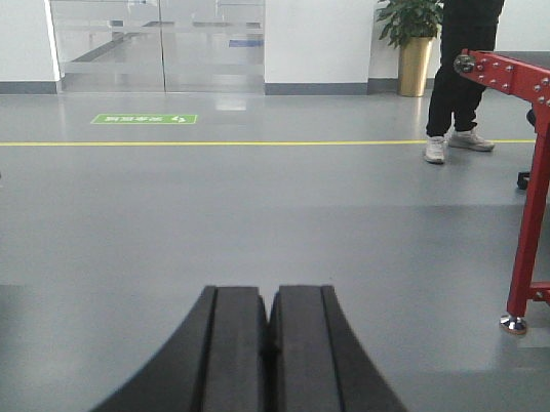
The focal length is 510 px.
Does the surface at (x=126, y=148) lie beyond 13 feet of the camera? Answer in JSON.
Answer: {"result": false}
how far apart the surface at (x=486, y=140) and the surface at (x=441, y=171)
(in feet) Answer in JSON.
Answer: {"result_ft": 1.9}
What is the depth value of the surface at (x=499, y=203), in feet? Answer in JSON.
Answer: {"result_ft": 8.1}
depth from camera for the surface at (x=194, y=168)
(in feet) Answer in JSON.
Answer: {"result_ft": 9.2}
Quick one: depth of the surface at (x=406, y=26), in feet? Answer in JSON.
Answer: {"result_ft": 14.0}
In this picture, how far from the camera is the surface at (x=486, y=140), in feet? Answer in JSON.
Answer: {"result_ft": 10.5}
